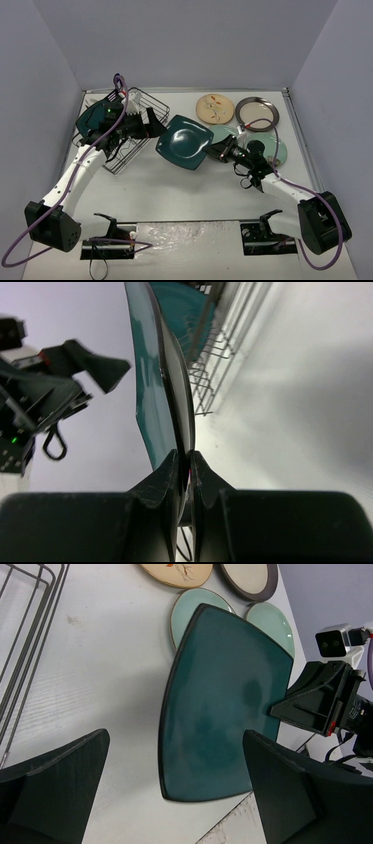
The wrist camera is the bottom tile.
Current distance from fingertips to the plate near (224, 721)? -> 7.8 centimeters.
